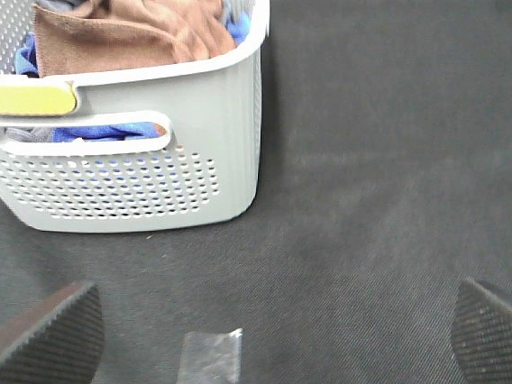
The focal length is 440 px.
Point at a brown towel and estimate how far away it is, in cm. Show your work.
Position in the image: (128, 30)
Edges: (36, 40), (222, 24)
Apparent span = √((222 − 36)² + (40 − 24)²) = 187 px
Actual span ≈ 19.2 cm
Distance from the camera = focal length × actual span / apparent span = 440 × 19.2 / 187 = 45.2 cm
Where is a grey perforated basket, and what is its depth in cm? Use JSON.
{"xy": [137, 175], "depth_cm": 35.2}
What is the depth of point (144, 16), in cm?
48.4
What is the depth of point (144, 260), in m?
0.410
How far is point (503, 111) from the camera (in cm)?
53.1
